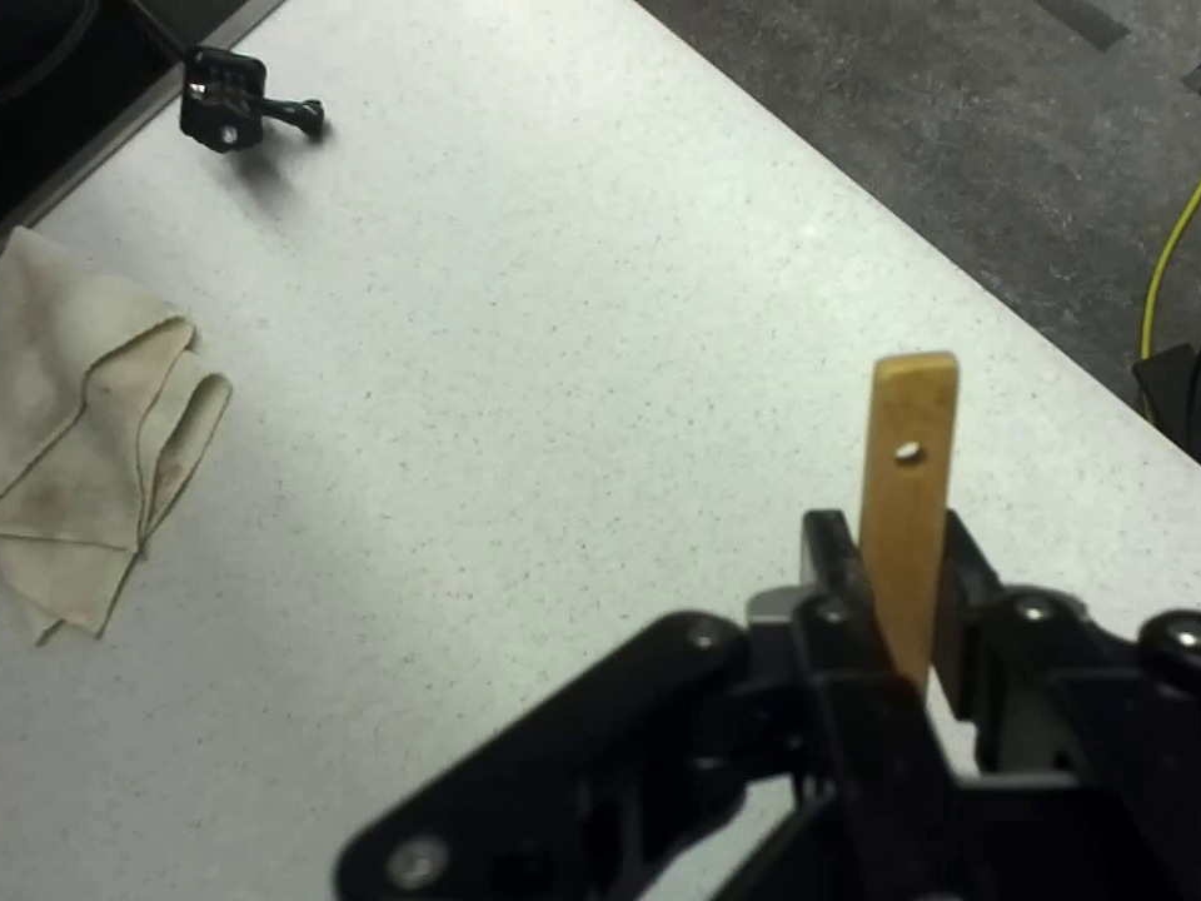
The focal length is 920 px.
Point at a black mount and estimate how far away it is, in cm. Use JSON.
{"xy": [223, 100], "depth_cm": 42.7}
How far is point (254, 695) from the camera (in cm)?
38.4
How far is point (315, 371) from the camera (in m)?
0.425
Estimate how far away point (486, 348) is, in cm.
40.6
